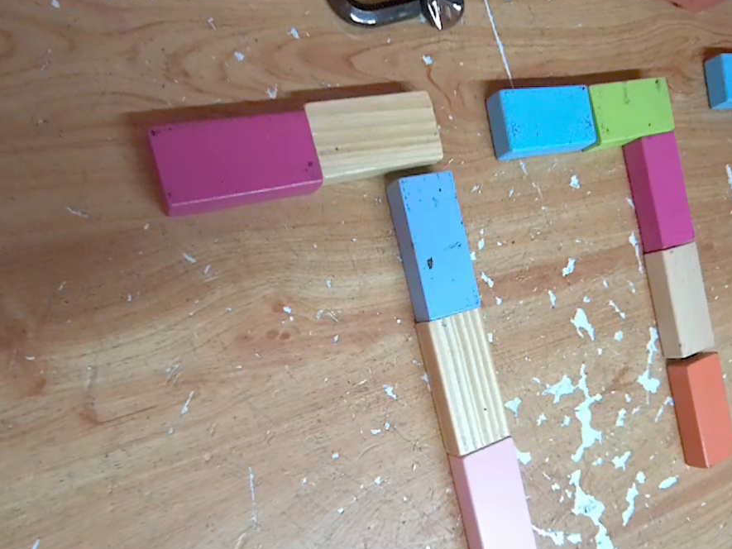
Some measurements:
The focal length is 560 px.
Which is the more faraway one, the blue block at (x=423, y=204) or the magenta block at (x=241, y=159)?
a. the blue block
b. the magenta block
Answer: a
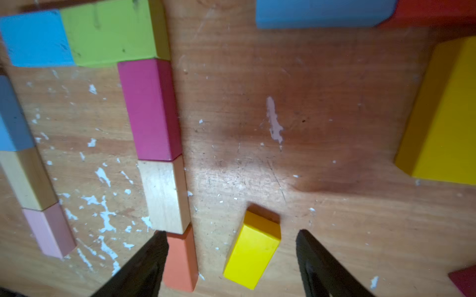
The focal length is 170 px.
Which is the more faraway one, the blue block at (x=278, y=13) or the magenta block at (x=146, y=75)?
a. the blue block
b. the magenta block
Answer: b
